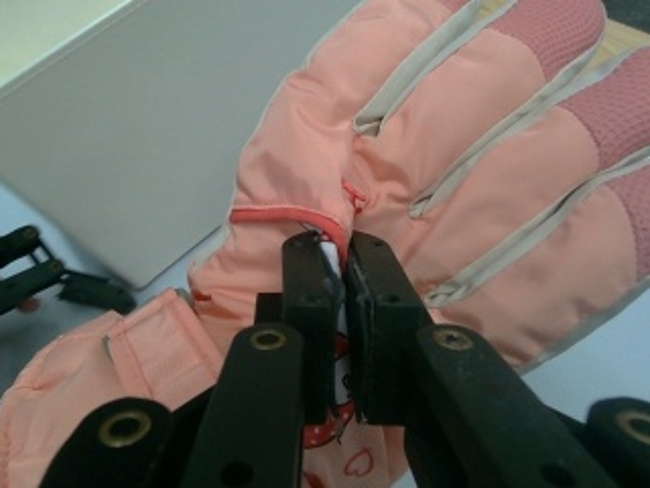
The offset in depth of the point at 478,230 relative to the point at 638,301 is -118 mm.
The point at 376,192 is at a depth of 112 mm.
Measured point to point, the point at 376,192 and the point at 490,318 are 39 mm apart.
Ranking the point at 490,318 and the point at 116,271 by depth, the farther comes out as the point at 116,271.
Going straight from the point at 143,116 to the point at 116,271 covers 93 mm.
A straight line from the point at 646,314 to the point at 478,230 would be 167 mm long.
